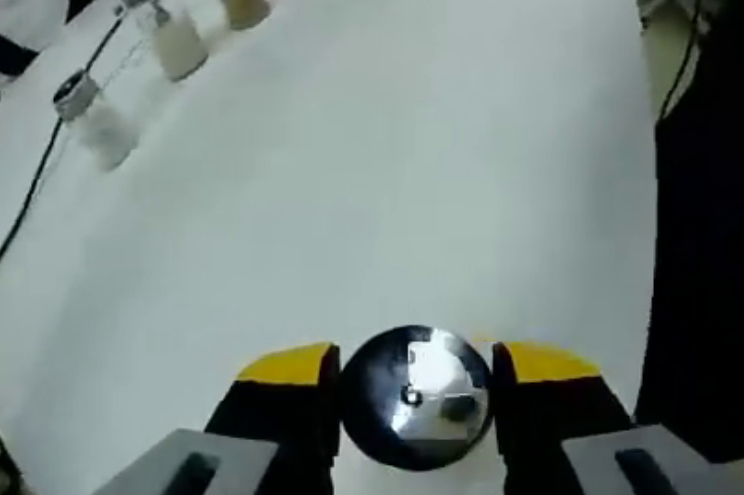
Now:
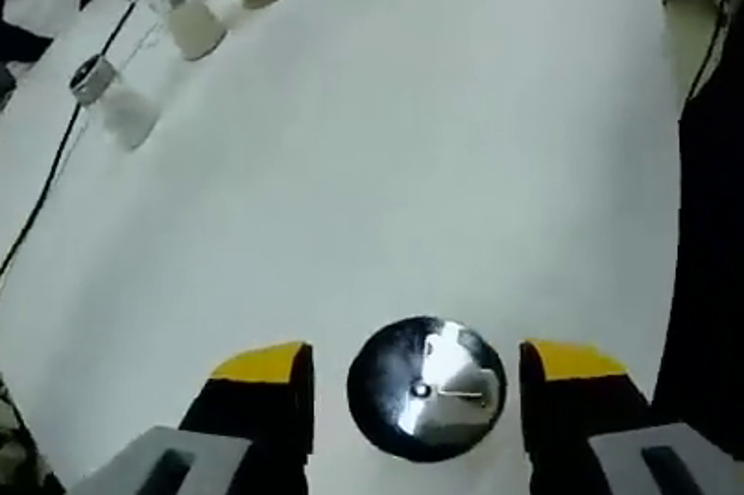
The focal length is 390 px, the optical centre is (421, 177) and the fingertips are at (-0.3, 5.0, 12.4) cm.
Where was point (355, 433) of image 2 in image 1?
[348, 442]
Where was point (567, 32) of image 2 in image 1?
[549, 54]
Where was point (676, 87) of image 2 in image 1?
[651, 105]
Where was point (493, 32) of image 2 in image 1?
[476, 53]
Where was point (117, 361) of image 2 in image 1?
[102, 383]
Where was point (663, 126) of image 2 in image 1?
[639, 142]
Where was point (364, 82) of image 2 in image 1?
[348, 100]
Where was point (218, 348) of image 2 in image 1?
[211, 364]
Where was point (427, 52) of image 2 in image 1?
[411, 71]
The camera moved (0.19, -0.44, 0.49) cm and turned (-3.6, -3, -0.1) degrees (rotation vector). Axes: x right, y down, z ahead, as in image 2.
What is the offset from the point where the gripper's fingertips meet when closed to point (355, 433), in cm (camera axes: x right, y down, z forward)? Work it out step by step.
Match in image 1: (348, 442)
Lens distortion: too large to triangulate
Estimated depth ≈ 16.2 cm
Right of the camera ≈ -3.3 cm
Down from the camera ≈ 12.8 cm
Offset = (right, down, depth) − fingertips = (-3.3, 12.8, 16.2) − (-0.3, 5.0, 12.4) = (-3.0, 7.8, 3.8) cm
Between the fingers? no
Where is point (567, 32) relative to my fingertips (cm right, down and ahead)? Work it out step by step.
Match in image 1: (549, 54)
Lens distortion: too large to triangulate
Estimated depth ≈ 28.7 cm
Right of the camera ≈ 12.0 cm
Down from the camera ≈ -11.8 cm
Offset = (right, down, depth) − fingertips = (12.0, -11.8, 28.7) − (-0.3, 5.0, 12.4) = (12.3, -16.8, 16.3) cm
Between the fingers? no
